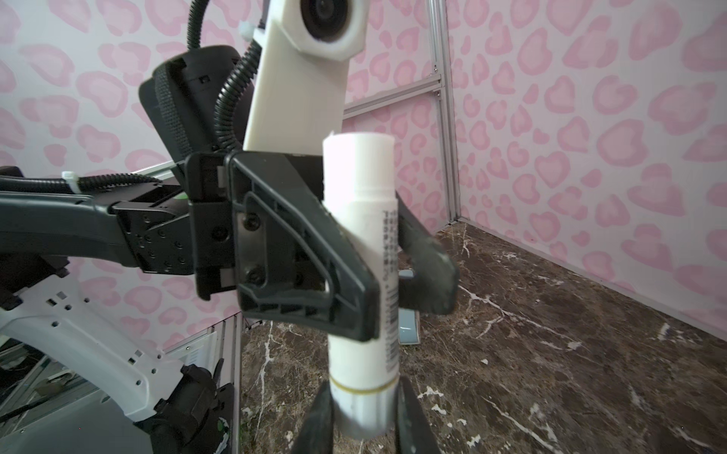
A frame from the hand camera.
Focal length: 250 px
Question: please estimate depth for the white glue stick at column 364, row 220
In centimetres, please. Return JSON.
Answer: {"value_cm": 8}

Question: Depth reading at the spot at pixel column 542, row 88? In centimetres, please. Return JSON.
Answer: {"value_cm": 50}

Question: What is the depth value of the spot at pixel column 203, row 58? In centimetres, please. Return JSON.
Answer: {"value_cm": 16}

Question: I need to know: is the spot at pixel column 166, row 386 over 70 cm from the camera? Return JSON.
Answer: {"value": false}

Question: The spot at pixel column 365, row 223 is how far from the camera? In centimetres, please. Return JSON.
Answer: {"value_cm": 8}

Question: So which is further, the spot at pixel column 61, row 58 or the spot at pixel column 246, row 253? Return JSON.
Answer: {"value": "spot at pixel column 61, row 58"}

